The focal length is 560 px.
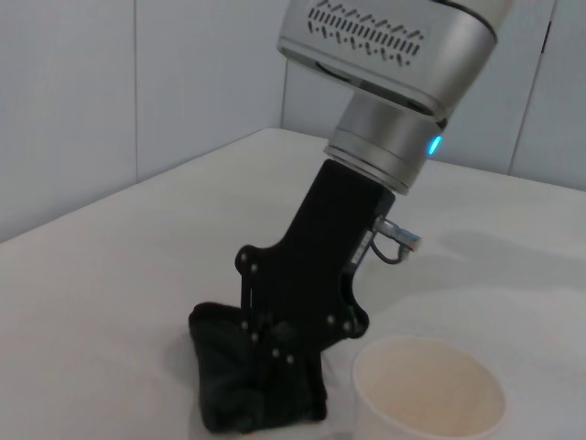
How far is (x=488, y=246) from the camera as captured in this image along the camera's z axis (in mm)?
615

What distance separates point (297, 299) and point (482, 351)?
0.20 metres

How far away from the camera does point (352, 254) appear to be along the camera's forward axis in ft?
1.00

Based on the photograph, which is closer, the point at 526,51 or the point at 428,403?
the point at 428,403

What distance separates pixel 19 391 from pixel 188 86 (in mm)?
469

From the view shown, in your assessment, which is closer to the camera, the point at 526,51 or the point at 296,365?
the point at 296,365

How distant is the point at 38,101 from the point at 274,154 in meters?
0.39

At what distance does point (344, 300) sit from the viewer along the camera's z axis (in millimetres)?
308

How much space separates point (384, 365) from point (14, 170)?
1.276 feet

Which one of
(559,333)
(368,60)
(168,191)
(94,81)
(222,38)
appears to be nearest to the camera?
(368,60)

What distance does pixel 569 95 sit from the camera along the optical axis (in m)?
0.81

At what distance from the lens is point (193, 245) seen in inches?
21.45

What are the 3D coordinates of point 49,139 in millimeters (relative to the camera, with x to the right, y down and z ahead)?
(-227, -79, 539)

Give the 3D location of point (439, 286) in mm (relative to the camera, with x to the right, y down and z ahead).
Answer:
(141, 60, 521)

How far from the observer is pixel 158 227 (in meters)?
0.57

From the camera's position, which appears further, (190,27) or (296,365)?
(190,27)

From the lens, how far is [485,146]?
876mm

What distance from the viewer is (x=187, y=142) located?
75.4 cm

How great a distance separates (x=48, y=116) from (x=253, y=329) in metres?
0.33

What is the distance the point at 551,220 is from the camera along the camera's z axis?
70.5 centimetres

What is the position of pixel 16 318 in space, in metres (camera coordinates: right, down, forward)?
(-0.197, 0.070, 0.410)

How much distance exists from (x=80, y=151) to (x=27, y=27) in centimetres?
13.5

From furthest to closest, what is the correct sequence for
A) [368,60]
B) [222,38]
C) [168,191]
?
[222,38] → [168,191] → [368,60]
